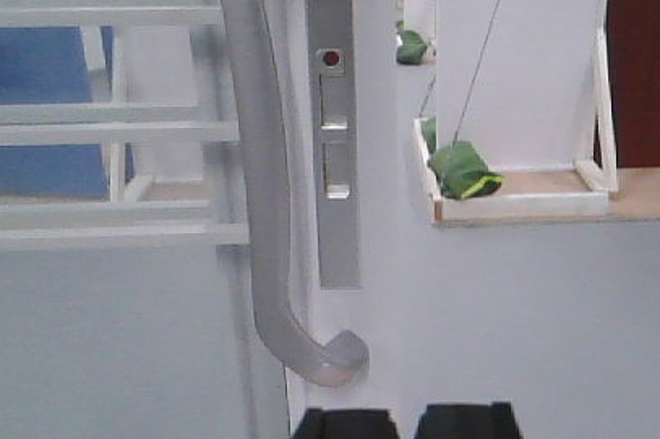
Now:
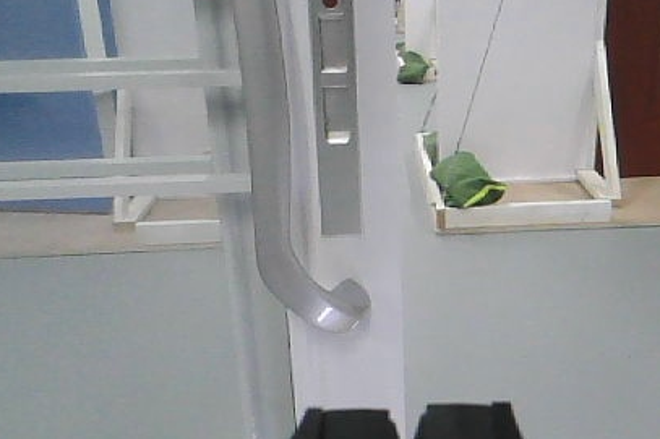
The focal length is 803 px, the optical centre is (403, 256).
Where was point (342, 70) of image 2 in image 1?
[342, 126]
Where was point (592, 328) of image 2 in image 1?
[588, 325]
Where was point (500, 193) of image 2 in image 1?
[497, 184]
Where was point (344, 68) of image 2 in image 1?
[344, 124]
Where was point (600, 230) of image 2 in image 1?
[597, 224]
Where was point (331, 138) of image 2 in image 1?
[330, 192]
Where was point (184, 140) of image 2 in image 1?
[180, 191]
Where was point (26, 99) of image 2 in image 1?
[19, 149]
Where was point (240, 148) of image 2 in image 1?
[238, 200]
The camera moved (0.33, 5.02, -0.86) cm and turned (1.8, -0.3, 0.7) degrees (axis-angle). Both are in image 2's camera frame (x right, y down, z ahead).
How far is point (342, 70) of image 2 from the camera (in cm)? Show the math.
Match in image 1: (342, 126)
Lens distortion: small
Without the rotation = (342, 126) rotated by (-1.8, 0.3, -0.7) degrees = (345, 153)
Shift in y = 153 − 70 = 83 px
Pixels from centre = 153 − 256 = -103 px
Depth = (focal length × move down − pixels from centre × move ahead) / shift = (803 × 5.02 − (-103) × (-0.86)) / 83 = (4031.06 − 88.58) / 83 = 3942.48 / 83 = 47.5 cm
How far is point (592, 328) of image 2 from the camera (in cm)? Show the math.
Match in image 1: (588, 325)
Lens distortion: small
Without the rotation = (588, 325) rotated by (-1.8, 0.3, -0.7) degrees = (594, 348)
Shift in y = 348 − 328 = 20 px
Pixels from centre = 348 − 256 = 92 px
Depth = (focal length × move down − pixels from centre × move ahead) / shift = (803 × 5.02 − 92 × (-0.86)) / 20 = (4031.06 − (-79.12)) / 20 = 4110.18 / 20 = 205.5 cm
